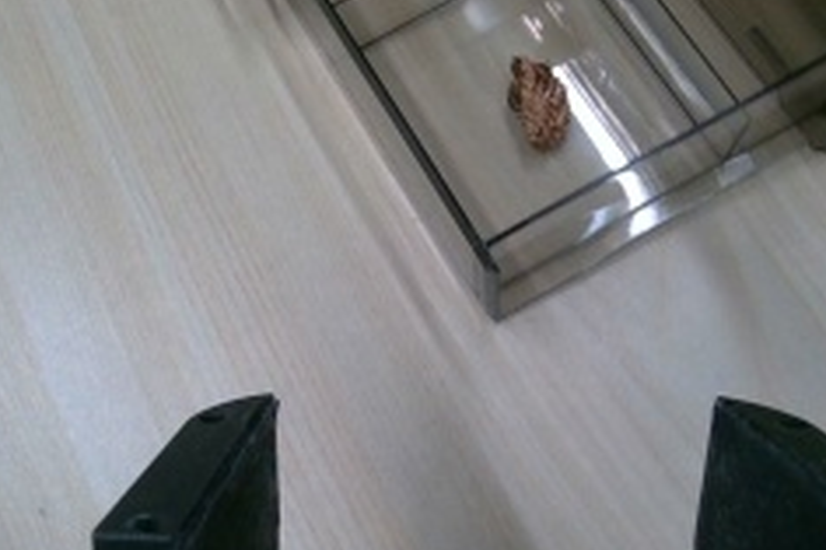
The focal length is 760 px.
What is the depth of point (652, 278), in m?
0.175
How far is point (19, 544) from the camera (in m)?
0.166
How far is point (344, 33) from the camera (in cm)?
15.9
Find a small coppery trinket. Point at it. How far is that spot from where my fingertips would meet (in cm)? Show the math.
Where the fingertips would meet: pixel (475, 436), depth ~ 11.2 cm
Small coppery trinket: pixel (537, 92), depth ~ 17.7 cm
Ahead = object depth - fingertip depth = 17.7 - 11.2 = 6.5 cm
Right of the fingertips ~ 2.0 cm
Down from the fingertips ~ -7.6 cm
Distance = sqrt(ahead**2 + right**2 + down**2) = sqrt(6.5**2 + 2.0**2 + (-7.6)**2) = 10.2 cm
